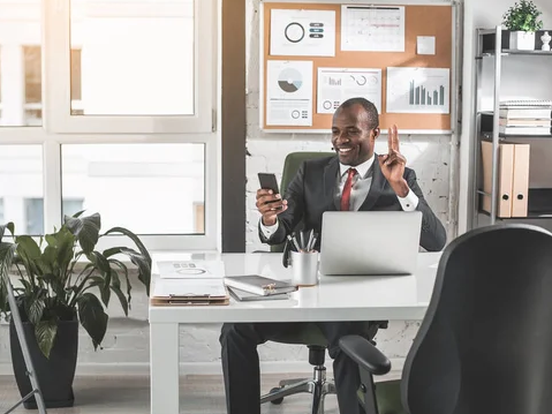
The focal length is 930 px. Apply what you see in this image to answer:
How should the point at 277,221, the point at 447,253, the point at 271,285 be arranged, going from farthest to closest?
the point at 277,221 > the point at 271,285 > the point at 447,253

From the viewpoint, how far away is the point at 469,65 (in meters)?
4.20

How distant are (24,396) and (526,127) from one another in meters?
2.42

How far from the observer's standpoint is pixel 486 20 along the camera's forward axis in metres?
4.28

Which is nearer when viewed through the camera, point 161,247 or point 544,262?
point 544,262

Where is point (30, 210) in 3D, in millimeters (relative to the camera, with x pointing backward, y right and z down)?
(-4390, -1167, 17)

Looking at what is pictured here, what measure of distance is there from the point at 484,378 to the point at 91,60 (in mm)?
2838

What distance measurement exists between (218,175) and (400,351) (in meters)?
1.19

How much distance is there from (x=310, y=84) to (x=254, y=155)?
0.41 m

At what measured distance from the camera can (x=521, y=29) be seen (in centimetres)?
409

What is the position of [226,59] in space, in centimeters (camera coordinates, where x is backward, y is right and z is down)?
(-414, -22, -66)

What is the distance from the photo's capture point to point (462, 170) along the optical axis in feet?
14.1

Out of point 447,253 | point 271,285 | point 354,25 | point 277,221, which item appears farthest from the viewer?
point 354,25

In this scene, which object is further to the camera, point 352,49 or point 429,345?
point 352,49

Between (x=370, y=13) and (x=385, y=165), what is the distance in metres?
1.18

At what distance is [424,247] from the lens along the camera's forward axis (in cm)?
347

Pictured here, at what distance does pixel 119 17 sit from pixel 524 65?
1.90 m

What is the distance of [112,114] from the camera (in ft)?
14.3

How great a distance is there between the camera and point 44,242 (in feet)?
14.2

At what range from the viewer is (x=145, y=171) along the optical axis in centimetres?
440

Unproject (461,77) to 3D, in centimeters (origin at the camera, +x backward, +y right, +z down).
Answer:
(-427, 85, -59)

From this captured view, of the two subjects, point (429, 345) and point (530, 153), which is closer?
point (429, 345)

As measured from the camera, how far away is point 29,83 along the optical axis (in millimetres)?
4331
